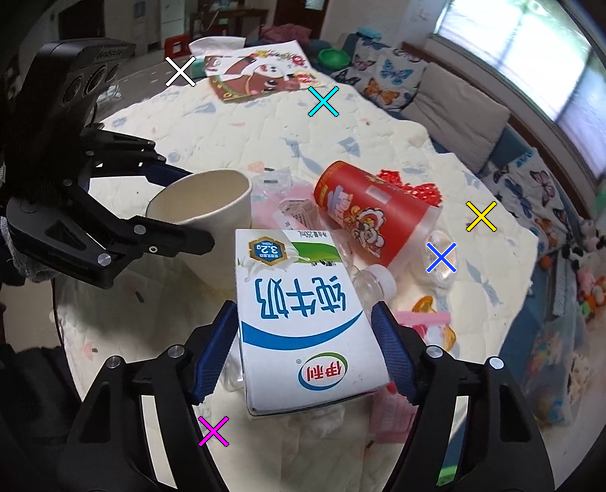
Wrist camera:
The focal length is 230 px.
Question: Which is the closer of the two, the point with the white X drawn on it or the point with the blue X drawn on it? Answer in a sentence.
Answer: Between the point with the blue X drawn on it and the point with the white X drawn on it, the nearer to the camera turns out to be the point with the blue X drawn on it.

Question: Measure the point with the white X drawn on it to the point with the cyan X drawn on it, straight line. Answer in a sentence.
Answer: The point with the white X drawn on it and the point with the cyan X drawn on it sit about 47.1 centimeters from each other.

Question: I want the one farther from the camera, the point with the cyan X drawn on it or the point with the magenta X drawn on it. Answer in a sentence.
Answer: Of the point with the cyan X drawn on it and the point with the magenta X drawn on it, the camera is farther from the point with the cyan X drawn on it.

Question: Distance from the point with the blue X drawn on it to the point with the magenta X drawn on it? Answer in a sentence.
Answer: distance from the point with the magenta X drawn on it to the point with the blue X drawn on it is roughly 28.3 centimeters

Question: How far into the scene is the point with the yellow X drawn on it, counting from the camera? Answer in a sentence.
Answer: The distance between the camera and the point with the yellow X drawn on it comes out to 32.6 centimeters.

